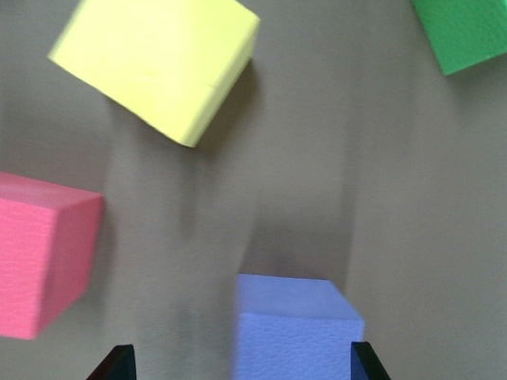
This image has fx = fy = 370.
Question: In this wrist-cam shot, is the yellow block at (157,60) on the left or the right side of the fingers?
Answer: left

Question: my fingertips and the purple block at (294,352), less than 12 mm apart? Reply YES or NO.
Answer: NO

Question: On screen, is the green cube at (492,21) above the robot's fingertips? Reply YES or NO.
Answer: YES

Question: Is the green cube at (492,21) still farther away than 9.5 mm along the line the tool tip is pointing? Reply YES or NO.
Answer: YES

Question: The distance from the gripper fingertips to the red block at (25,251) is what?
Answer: 103 mm

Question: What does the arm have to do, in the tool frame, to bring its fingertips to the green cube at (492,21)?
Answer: right 117 mm, up 149 mm, forward 22 mm

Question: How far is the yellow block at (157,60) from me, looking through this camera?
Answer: 148 mm

